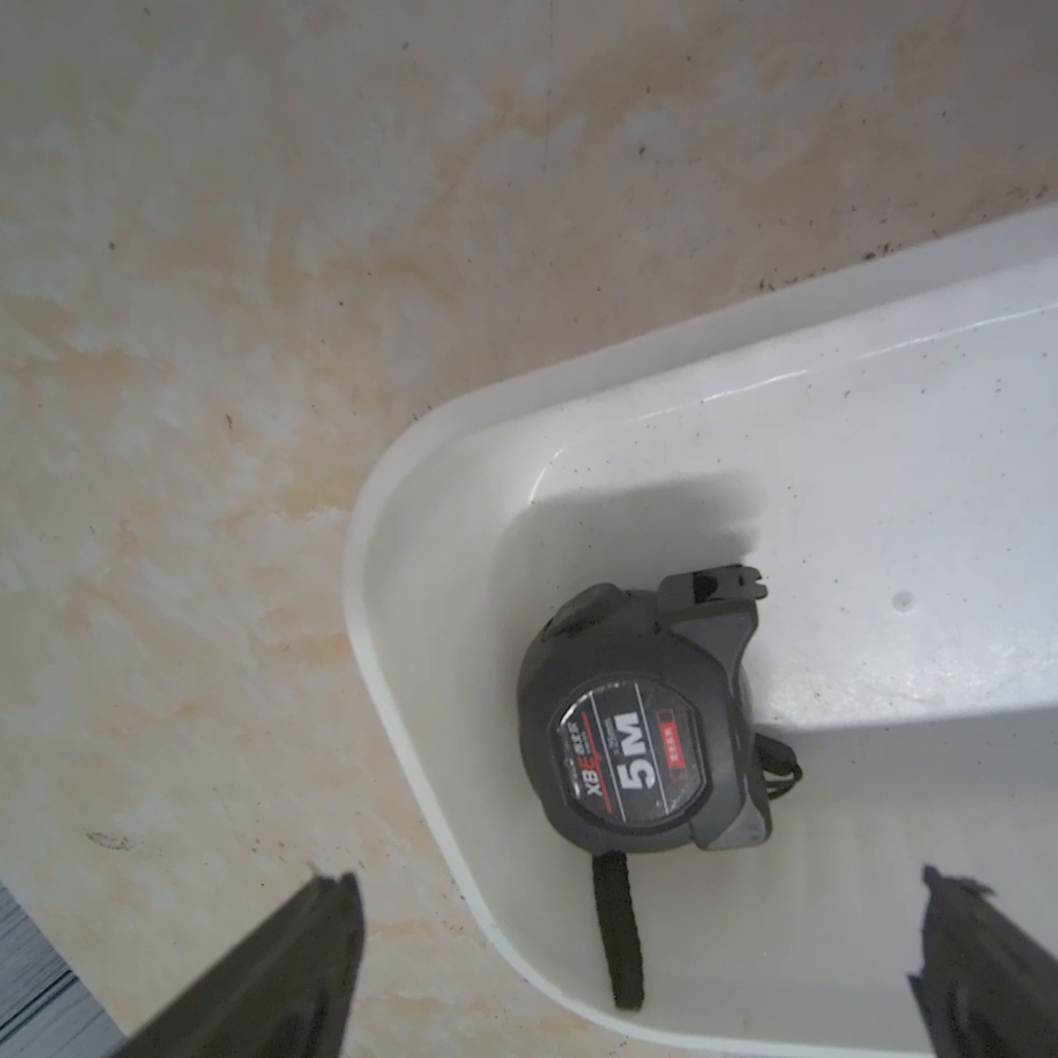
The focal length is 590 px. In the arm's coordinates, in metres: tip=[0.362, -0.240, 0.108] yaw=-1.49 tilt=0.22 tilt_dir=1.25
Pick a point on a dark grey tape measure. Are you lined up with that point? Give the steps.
Dark grey tape measure: at (632, 723)
Where the gripper would land: (661, 694)
Error right in the image ≈ -0.007 m
Error up in the image ≈ -0.007 m
Image right, in the arm's axes = (cos(yaw), sin(yaw)) = (cos(-1.49), sin(-1.49)) = (0.081, -0.997)
Image up, in the arm's axes = (-sin(yaw), cos(yaw)) = (0.997, 0.081)
Move = error right × image right + error up × image up = -0.007 × (0.081, -0.997) + (-0.007) × (0.997, 0.081) = (-0.008, 0.006) m
Target = tip + move = (0.362, -0.240) + (-0.008, 0.006) = (0.354, -0.234) m
Distance to move = √((-0.008)² + 0.006²) = 0.010 m
Lined up (within 0.02 m)? 0.010 < 0.02, so yes
